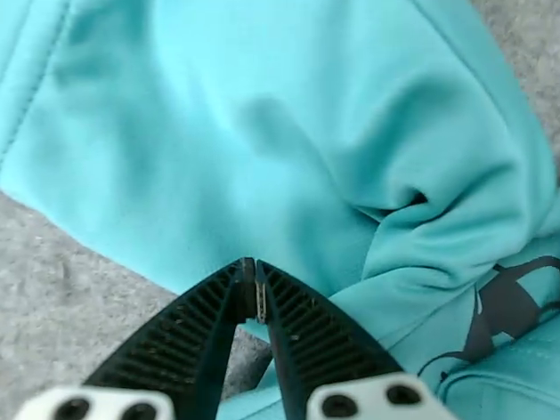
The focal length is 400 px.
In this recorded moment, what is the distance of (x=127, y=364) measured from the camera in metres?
0.087

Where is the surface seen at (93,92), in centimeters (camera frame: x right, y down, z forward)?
(-6.4, -4.0, 13.8)

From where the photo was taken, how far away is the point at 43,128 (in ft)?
0.450

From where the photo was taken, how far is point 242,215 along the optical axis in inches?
5.53

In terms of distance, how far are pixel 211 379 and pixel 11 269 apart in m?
0.089

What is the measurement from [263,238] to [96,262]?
5.8 centimetres

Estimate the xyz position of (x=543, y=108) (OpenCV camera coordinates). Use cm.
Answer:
(9.1, -3.5, 14.2)

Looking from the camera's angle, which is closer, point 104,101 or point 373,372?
point 373,372

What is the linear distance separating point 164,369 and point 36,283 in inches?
3.11

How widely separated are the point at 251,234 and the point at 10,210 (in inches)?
3.20

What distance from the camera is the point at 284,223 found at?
0.454 feet

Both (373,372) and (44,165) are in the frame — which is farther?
(44,165)

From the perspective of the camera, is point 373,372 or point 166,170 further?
point 166,170

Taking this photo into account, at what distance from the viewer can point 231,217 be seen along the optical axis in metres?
0.141

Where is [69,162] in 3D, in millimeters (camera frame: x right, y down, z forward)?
(-71, -16, 137)

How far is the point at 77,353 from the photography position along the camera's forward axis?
14.0cm

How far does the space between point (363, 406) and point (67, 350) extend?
11.0cm

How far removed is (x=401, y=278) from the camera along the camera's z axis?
0.128m

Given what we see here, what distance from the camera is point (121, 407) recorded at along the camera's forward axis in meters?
0.073

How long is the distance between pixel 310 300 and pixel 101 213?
79 mm

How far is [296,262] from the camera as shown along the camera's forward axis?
0.138m
